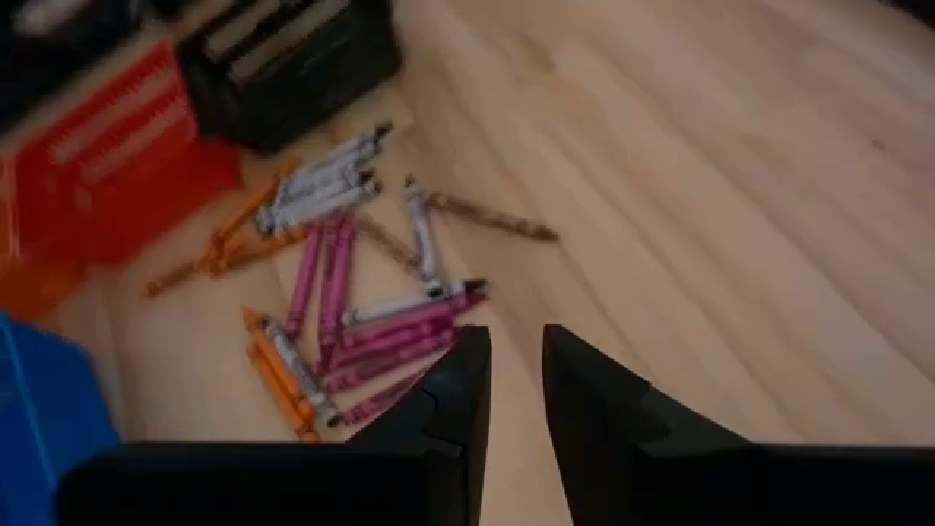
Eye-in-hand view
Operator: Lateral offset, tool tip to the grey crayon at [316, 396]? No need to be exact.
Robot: 10 centimeters to the left
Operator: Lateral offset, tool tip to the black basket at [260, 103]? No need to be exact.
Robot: 16 centimeters to the left
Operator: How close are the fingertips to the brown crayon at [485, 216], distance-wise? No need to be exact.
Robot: 18 centimeters
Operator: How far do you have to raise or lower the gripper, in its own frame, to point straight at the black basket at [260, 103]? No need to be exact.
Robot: 5 centimeters up
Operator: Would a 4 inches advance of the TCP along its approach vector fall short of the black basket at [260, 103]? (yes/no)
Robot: Yes
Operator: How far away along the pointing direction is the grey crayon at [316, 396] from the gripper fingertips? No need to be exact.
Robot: 13 centimeters
